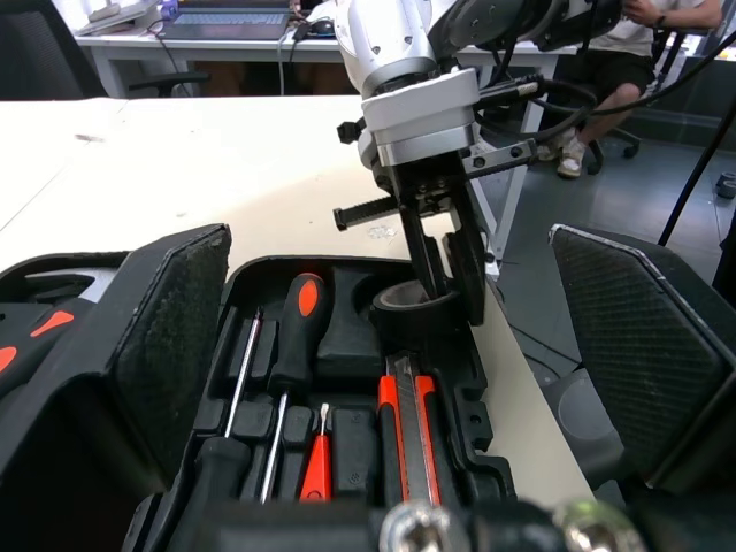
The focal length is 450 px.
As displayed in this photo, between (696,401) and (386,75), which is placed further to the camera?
(386,75)

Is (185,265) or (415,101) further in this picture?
(415,101)

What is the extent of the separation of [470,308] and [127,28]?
4.421 ft

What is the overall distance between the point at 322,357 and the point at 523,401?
0.122 meters

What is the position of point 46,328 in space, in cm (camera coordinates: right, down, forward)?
(-18.5, 3.0, 25.7)

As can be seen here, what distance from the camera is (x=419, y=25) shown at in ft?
0.800

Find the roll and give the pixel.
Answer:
(405, 308)

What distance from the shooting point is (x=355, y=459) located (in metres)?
0.208

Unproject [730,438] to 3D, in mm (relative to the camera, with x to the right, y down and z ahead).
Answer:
(46, 21, 56)

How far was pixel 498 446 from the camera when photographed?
0.782 feet

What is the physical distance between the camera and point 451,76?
192 millimetres

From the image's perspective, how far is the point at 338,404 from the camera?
0.802 ft

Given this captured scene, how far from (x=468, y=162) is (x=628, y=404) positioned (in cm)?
17.4

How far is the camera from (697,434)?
0.060 metres

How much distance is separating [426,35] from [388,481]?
230 mm

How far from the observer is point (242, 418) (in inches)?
8.75

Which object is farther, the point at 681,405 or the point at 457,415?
the point at 457,415

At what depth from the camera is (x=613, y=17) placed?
0.275 m
